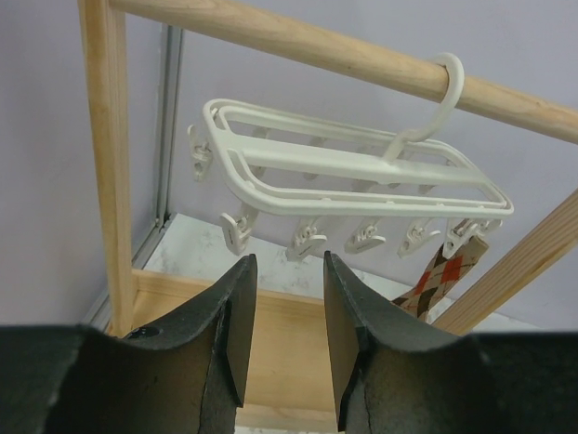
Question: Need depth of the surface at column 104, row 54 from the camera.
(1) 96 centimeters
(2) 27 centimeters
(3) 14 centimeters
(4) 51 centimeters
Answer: 2

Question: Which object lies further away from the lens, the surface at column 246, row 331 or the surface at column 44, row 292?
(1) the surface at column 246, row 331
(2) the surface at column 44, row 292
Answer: 2

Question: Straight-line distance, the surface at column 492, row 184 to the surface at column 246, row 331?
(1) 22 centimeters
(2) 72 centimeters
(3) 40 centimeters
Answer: 3

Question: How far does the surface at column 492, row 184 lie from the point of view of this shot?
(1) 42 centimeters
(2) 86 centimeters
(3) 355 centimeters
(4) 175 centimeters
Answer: 1

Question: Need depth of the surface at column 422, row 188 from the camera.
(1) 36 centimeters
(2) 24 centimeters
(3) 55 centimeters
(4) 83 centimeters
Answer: 1

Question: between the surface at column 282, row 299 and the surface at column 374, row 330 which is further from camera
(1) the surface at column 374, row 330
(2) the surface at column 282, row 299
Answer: 2

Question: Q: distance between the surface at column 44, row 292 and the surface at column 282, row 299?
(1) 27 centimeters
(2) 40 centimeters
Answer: 2

